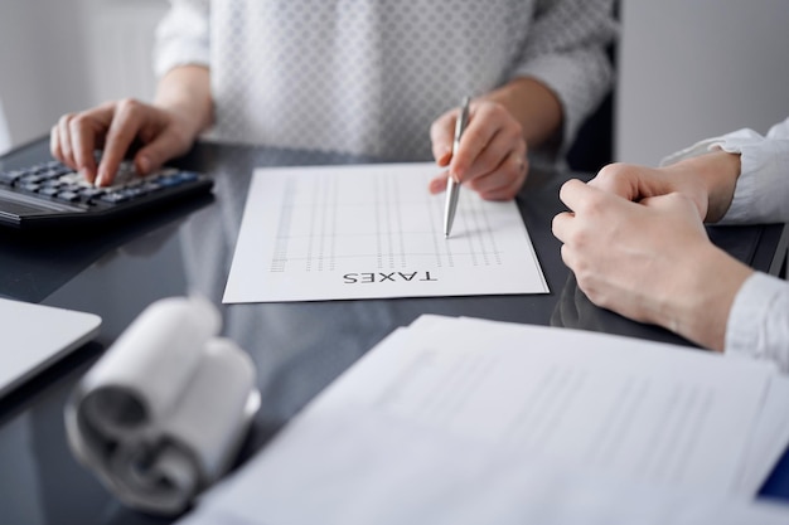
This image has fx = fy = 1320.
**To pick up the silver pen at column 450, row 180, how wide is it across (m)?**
0.01m

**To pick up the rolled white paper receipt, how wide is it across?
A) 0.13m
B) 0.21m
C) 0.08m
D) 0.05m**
C)

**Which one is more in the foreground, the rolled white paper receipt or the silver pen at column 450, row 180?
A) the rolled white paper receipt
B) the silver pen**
A)

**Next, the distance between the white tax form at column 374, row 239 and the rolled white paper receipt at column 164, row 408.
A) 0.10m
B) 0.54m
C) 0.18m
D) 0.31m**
D)

